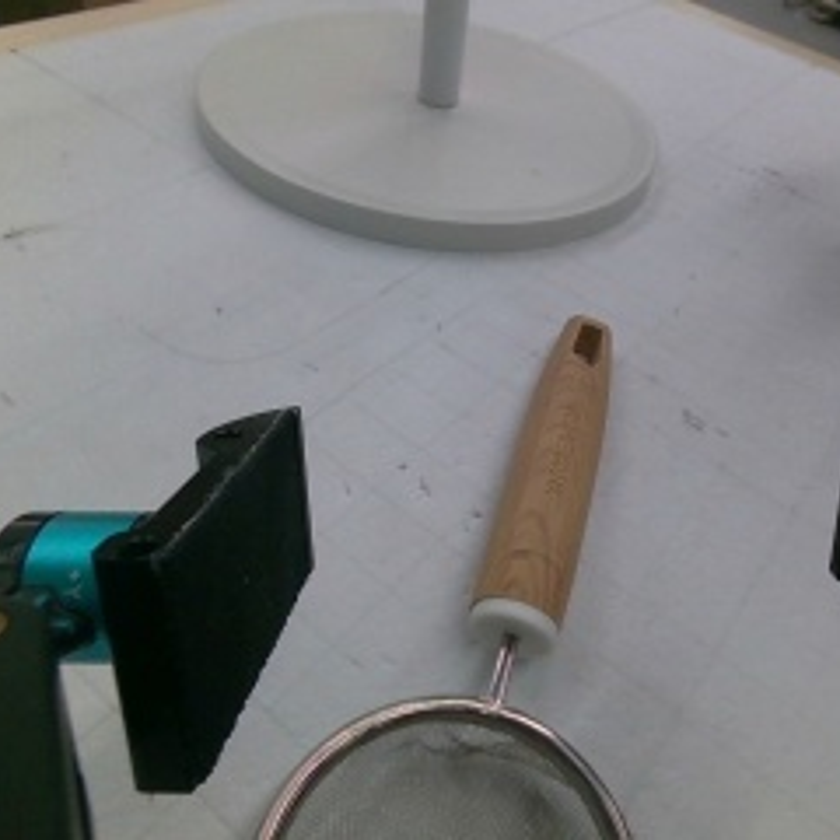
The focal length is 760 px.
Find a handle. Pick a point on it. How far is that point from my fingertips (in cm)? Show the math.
Where the fingertips would meet: at (565, 470), depth ≈ 11.4 cm
Handle: at (554, 481), depth ≈ 19.6 cm
Ahead = object depth - fingertip depth = 19.6 - 11.4 = 8.2 cm
Right of the fingertips ≈ 0.4 cm
Down from the fingertips ≈ 0.8 cm
Distance = √(ahead² + right² + down²) = √(8.2² + 0.4² + 0.8²) = 8.2 cm
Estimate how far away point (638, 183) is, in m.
0.329
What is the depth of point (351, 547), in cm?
19.4
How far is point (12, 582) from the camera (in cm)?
7.5
